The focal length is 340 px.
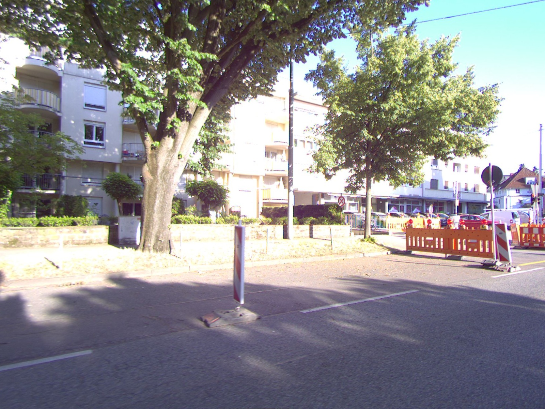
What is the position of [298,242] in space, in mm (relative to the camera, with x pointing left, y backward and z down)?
(-1085, -14123, 1522)

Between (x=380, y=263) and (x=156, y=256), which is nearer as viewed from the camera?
(x=156, y=256)

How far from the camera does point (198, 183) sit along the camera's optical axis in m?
25.4

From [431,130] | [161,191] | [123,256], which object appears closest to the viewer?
[123,256]

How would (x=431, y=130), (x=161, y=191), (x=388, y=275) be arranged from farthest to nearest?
(x=431, y=130)
(x=161, y=191)
(x=388, y=275)

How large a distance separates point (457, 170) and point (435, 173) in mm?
5881

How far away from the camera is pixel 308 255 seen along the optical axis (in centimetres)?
1168

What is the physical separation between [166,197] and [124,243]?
133 inches

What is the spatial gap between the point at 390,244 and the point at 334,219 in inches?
210

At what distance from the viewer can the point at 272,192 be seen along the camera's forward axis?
31.7 meters

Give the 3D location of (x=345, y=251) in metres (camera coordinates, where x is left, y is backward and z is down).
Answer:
(-2.79, -12.84, 1.70)

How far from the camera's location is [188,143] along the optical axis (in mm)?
10708

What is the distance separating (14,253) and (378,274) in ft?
34.1

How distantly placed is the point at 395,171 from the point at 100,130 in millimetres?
20368

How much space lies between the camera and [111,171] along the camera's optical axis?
2222cm

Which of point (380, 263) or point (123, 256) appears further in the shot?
point (380, 263)

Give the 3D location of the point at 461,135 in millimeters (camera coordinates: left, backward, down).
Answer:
(-8068, -14486, -2825)

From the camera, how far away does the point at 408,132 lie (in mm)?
14921

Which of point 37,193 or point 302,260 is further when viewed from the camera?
point 37,193

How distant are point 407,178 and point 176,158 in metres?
13.0

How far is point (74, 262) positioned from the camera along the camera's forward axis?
8.89 m

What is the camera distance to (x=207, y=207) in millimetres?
25411

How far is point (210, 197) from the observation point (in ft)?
82.0
